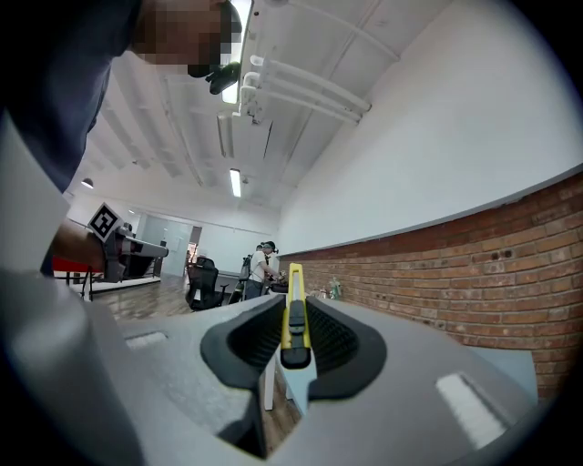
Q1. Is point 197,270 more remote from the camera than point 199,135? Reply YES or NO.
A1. NO

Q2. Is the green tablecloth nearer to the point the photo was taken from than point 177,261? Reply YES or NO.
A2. I can't answer that: there isn't a green tablecloth in the photo.

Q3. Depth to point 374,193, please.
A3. 3.1 ft or so.

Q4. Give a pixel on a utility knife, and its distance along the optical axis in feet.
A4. 294,314, 0.3 ft

